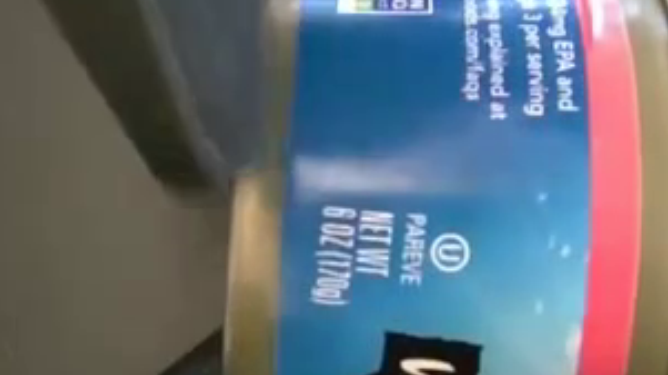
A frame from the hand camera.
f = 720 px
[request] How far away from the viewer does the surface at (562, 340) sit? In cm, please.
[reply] 6
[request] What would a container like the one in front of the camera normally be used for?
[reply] It is normally used to hold and preserve packaged food.
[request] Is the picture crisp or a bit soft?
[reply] The picture is a bit soft and blurry, though the larger print can still be read.
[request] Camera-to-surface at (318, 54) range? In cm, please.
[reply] 7
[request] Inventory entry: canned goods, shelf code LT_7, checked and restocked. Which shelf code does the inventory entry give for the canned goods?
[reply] The inventory entry gives the shelf code LT_7.
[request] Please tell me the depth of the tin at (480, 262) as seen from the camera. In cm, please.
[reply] 6
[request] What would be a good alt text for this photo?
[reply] A close-up of a food container turned on its side, with a blue label and a red band.
